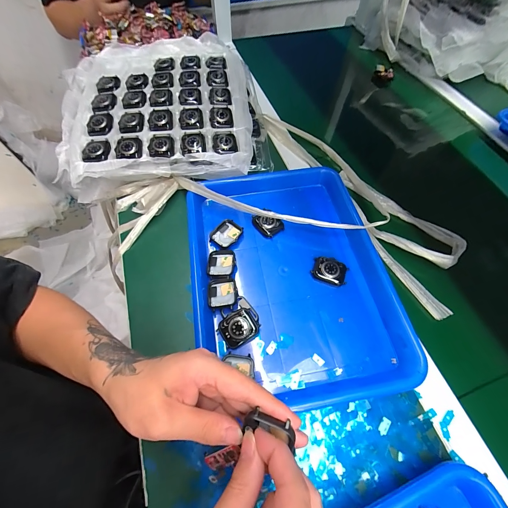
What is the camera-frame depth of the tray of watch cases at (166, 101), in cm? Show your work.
Edges: (62, 112), (250, 113)
Physical size parallel to the image plane ≈ 35.1 cm
Size in the image = sqrt((250 - 62)^2 + (113 - 112)^2) = 188 px
Focal length ≈ 250 px
Depth = focal length * physical size / size in the image = 250 * 35.1 / 188 = 46.7 cm
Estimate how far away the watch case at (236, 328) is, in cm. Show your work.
Edges: (222, 339), (257, 319)
Physical size parallel to the image plane ≈ 4.8 cm
Size in the image = sqrt((257 - 222)^2 + (339 - 319)^2) = 40 px
Depth = focal length * physical size / size in the image = 250 * 4.8 / 40 = 30.0 cm
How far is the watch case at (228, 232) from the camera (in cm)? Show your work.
Edges: (237, 224), (216, 244)
Physical size parallel to the image plane ≈ 4.3 cm
Size in the image = sqrt((237 - 216)^2 + (244 - 224)^2) = 29 px
Depth = focal length * physical size / size in the image = 250 * 4.3 / 29 = 37.1 cm
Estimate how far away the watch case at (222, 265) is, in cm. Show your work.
Edges: (207, 264), (235, 263)
Physical size parallel to the image plane ≈ 3.9 cm
Size in the image = sqrt((235 - 207)^2 + (264 - 263)^2) = 28 px
Depth = focal length * physical size / size in the image = 250 * 3.9 / 28 = 34.8 cm
